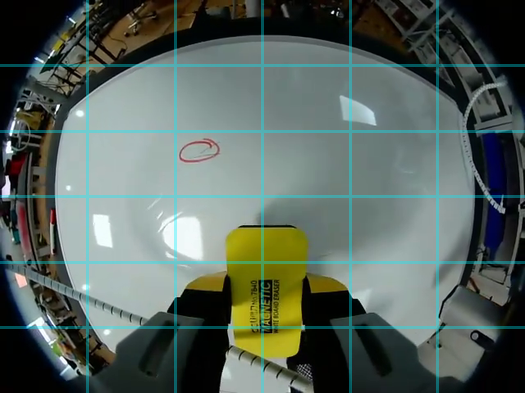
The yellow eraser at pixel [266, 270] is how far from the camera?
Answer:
8.9 cm.
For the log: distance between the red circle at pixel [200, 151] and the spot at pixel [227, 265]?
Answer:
10.8 cm.
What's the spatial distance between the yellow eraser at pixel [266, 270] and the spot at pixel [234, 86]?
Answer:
16.8 cm.
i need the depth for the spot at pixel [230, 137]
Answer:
14.8 cm.
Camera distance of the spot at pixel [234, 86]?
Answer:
14.6 cm.
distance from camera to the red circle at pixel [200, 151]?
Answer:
14.8 cm.
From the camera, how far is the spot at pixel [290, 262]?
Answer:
9.0 cm.
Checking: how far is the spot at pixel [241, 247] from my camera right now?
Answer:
9.0 cm.
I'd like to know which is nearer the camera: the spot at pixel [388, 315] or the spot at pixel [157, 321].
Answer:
The spot at pixel [157, 321].
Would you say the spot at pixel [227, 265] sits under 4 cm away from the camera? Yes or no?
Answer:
No.
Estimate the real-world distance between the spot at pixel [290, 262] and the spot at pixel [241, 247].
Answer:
2.8 cm.
